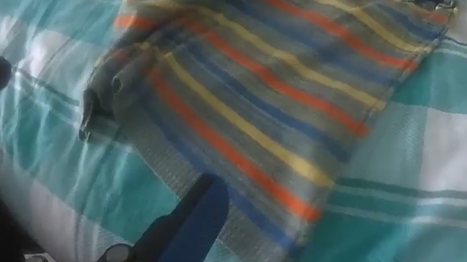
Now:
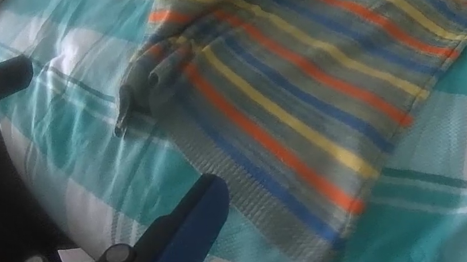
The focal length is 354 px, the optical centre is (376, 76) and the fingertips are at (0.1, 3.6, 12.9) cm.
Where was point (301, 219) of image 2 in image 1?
[258, 226]
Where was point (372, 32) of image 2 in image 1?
[331, 43]
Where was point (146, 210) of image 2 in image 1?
[108, 213]
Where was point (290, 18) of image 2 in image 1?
[252, 27]
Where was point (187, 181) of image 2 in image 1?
[149, 184]
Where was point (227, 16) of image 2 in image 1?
[190, 24]
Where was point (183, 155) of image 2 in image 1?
[143, 160]
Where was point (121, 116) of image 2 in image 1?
[85, 119]
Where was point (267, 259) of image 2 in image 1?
out of view
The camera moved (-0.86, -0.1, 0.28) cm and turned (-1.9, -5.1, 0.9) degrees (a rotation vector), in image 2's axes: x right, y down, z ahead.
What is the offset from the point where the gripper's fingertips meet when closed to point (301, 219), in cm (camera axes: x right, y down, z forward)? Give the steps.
In image 1: (258, 226)
Lens distortion: too large to triangulate
Depth by eye ≈ 22.6 cm
Right of the camera ≈ -5.1 cm
Down from the camera ≈ 9.9 cm
From the fingertips = (right, down, depth) - fingertips = (-5.1, 9.9, 22.6) - (0.1, 3.6, 12.9) = (-5.2, 6.3, 9.7) cm
Between the fingers? no
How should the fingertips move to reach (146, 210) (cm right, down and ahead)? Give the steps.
In image 1: (108, 213)
Lens distortion: too large to triangulate
Depth by eye ≈ 22.0 cm
Right of the camera ≈ -18.0 cm
Down from the camera ≈ 10.5 cm
From the fingertips = (right, down, depth) - fingertips = (-18.0, 10.5, 22.0) - (0.1, 3.6, 12.9) = (-18.1, 6.9, 9.1) cm
Between the fingers? no
